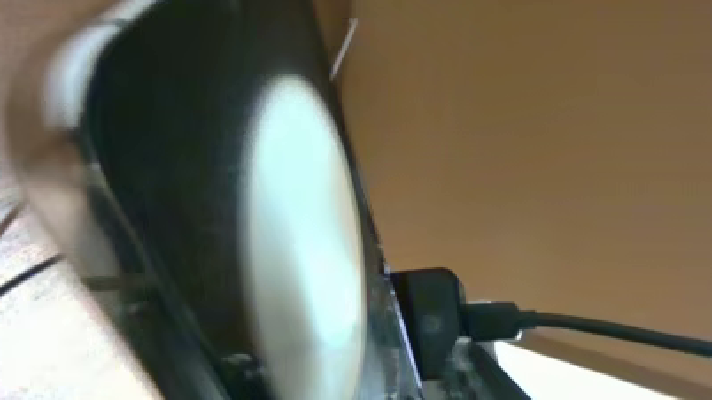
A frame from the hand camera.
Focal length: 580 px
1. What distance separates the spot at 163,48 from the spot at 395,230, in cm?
89.0 cm
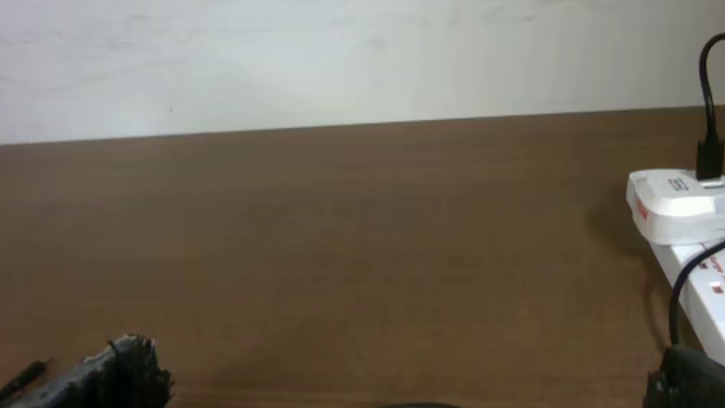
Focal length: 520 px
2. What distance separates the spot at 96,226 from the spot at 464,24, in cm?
42.6 cm
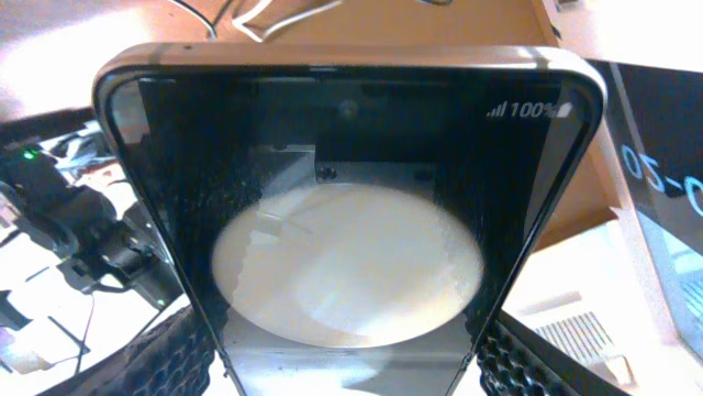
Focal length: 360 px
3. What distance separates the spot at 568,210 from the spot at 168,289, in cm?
95.5 cm
